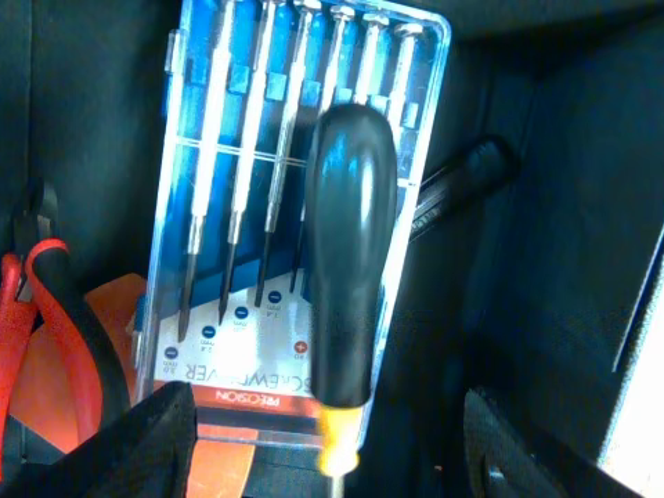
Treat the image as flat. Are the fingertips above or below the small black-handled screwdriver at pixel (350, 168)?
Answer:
In the image, the fingertips are below the small black-handled screwdriver at pixel (350, 168).
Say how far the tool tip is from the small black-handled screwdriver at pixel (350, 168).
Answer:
About 5.4 centimeters straight-line.
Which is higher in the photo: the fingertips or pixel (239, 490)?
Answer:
The fingertips are higher in the photo.
